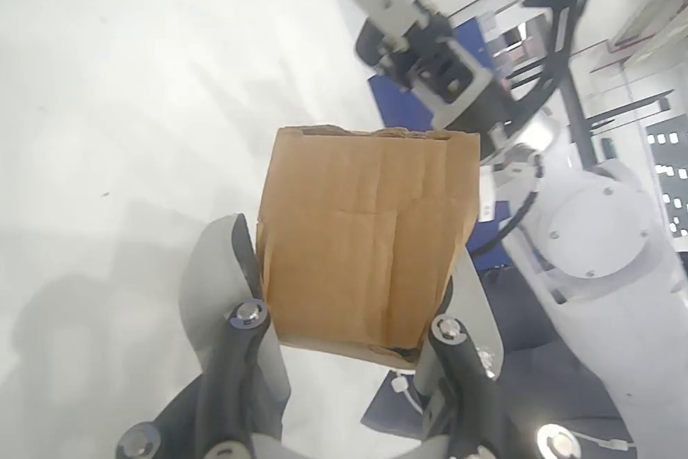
<question>What's the grasp width for the carton at x=360, y=216?
a: 4.0 cm
b: 11.7 cm
c: 6.9 cm</question>
<answer>c</answer>
